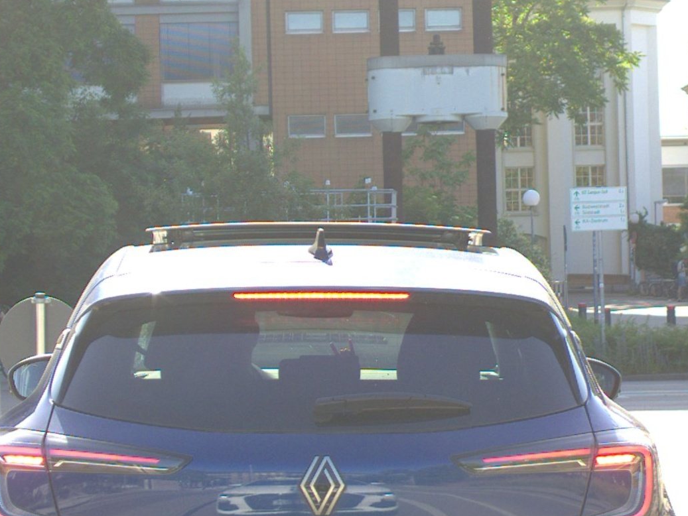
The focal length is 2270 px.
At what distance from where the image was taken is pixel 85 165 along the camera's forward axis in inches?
2157

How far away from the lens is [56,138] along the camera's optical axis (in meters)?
52.8

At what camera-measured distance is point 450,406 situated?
4987 millimetres

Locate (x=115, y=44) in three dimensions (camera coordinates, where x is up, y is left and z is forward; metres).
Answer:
(5.50, 5.93, 59.36)

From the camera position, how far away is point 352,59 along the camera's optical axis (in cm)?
7959

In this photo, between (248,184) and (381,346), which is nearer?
(381,346)

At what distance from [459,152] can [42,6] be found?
1780cm

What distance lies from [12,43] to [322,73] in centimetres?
2692

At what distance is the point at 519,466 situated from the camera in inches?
195

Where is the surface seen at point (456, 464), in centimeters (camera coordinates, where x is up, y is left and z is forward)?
(-44, -24, 490)

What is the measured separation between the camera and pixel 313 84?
7956 cm

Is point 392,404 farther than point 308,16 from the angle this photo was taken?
No

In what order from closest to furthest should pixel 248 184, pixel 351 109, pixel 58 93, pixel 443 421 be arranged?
pixel 443 421
pixel 248 184
pixel 58 93
pixel 351 109

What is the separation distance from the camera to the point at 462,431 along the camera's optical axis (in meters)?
5.04

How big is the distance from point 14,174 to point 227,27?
19652 mm

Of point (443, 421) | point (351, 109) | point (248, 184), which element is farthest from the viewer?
point (351, 109)

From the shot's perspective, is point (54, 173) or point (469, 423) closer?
point (469, 423)

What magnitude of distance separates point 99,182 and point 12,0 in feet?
15.7

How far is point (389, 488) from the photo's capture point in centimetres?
485

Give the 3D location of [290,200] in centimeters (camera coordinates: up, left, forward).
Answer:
(104, 97, 4132)

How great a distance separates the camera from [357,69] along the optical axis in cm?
7961

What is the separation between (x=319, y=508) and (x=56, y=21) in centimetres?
5041

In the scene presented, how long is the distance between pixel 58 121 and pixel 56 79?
1.64 m
